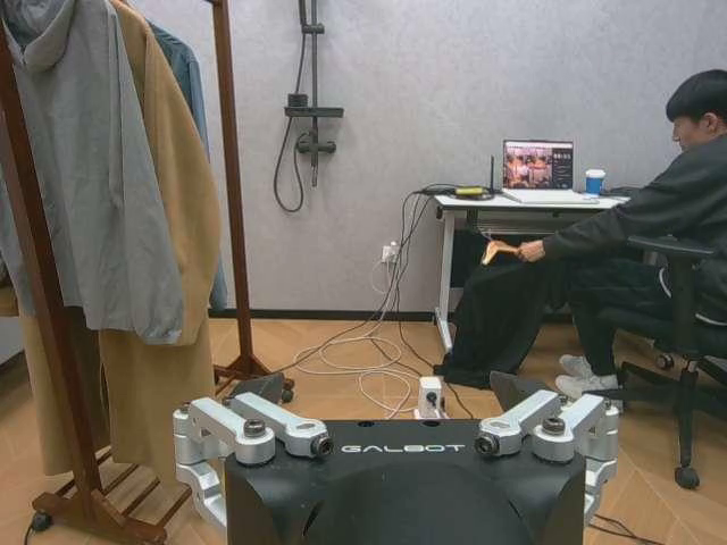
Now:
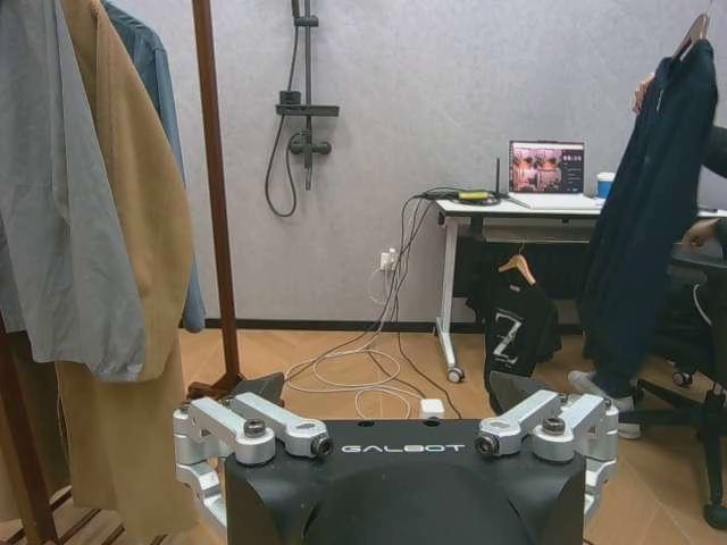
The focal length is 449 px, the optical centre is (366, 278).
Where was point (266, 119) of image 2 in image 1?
[275, 120]
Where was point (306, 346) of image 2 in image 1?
[312, 334]
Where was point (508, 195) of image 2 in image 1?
[501, 191]
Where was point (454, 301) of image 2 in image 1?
[452, 291]
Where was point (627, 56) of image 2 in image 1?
[614, 60]
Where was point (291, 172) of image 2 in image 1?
[298, 169]
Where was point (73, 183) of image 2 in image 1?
[127, 176]
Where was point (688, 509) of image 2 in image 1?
[661, 471]
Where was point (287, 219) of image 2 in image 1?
[295, 214]
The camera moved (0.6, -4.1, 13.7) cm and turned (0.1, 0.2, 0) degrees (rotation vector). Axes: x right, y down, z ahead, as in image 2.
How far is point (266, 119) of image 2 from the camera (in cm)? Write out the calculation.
Match in image 1: (275, 120)
Lens distortion: small
Without the rotation = (275, 120) rotated by (-0.1, -0.2, 0) degrees = (273, 121)
Disparity in x = 273 - 266 = 7 px, too small to triangulate
Depth by eye ≈ 208.3 cm
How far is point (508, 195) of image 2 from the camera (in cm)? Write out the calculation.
Match in image 1: (501, 191)
Lens distortion: small
Without the rotation = (501, 191) rotated by (-0.1, -0.2, 0) degrees = (499, 192)
Disparity in x = 499 - 508 = -9 px, too small to triangulate
Depth by eye ≈ 196.3 cm
